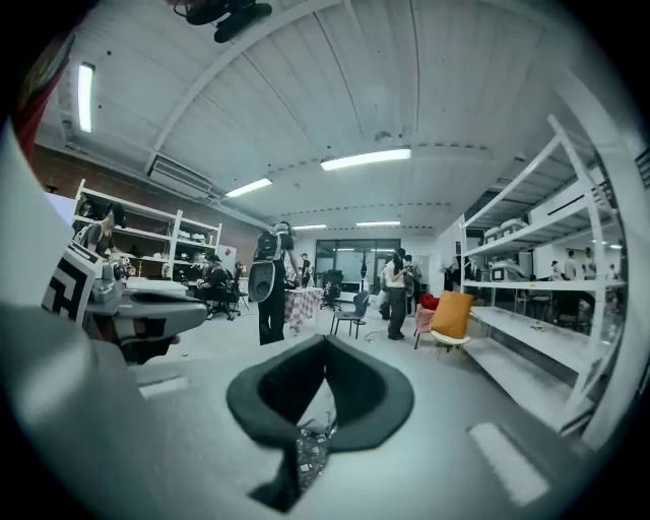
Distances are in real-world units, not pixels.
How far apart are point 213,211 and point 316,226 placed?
3073 millimetres

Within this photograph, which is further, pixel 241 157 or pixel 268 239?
pixel 241 157

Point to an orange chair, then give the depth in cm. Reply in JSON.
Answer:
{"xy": [449, 317], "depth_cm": 132.1}

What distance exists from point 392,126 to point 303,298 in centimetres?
255.5

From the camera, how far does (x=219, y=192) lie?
3271mm

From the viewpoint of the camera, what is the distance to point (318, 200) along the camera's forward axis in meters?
3.786

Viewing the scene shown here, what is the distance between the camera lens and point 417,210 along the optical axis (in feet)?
12.148

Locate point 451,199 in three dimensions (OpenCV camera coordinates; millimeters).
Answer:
(2896, -1397, 2846)

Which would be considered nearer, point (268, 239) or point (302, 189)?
point (268, 239)

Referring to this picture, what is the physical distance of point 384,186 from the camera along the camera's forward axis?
2.901 metres

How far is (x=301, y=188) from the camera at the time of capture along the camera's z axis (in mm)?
3248

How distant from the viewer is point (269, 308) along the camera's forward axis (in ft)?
5.283

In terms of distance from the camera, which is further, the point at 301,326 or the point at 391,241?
the point at 391,241

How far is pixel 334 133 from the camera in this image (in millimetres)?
1764

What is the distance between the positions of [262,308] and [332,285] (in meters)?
3.123

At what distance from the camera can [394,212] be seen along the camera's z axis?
4.039m

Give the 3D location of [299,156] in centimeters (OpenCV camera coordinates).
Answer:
(-47.4, -173.7, 228.1)

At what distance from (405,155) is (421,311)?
2.203 meters
